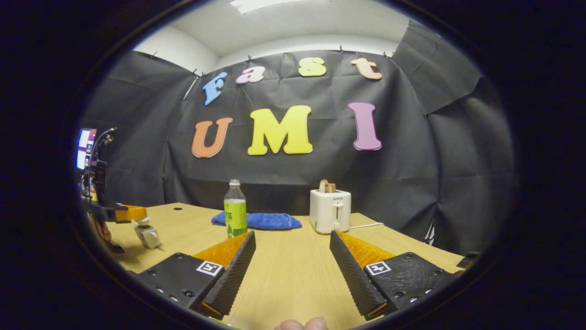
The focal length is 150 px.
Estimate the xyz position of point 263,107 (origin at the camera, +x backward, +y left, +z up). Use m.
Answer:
(-0.793, 0.182, 0.410)

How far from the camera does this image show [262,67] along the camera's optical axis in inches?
34.96

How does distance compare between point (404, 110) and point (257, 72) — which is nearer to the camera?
point (404, 110)

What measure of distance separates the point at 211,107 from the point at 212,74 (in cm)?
60.3

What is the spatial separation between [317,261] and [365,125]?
0.671 m

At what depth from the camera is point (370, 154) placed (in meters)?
0.624

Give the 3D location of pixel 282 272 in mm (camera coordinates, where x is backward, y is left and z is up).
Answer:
(-230, 25, -243)

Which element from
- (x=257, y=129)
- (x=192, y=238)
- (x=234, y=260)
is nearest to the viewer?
(x=234, y=260)

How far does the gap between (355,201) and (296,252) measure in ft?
1.462

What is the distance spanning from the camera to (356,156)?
638mm

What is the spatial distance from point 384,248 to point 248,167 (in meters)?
0.704

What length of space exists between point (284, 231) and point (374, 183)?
1.564 feet

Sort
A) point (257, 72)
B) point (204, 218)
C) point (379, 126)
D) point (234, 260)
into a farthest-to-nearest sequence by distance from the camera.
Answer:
point (257, 72), point (379, 126), point (204, 218), point (234, 260)

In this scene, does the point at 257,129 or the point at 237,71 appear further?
the point at 237,71

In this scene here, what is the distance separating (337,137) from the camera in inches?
26.29

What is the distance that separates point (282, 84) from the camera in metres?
0.811

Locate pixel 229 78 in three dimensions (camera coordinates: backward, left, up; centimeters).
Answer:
(-92.4, 54.8, 86.1)

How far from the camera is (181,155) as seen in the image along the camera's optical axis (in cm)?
81.1

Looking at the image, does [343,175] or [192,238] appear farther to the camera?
[343,175]

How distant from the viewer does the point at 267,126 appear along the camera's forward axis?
76.4 cm

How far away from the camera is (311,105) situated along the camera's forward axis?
29.15 inches

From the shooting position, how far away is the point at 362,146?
2.053ft

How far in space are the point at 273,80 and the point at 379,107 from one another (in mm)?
705
